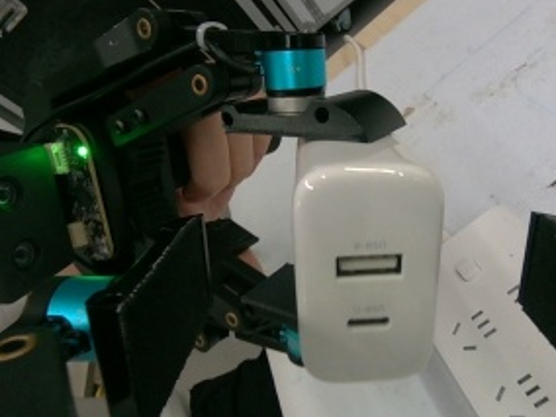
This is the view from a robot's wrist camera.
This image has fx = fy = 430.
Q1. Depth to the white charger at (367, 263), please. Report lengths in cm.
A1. 8.4 cm

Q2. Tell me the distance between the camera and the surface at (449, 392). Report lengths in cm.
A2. 24.9 cm

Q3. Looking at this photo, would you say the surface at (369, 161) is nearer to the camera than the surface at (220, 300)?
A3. Yes

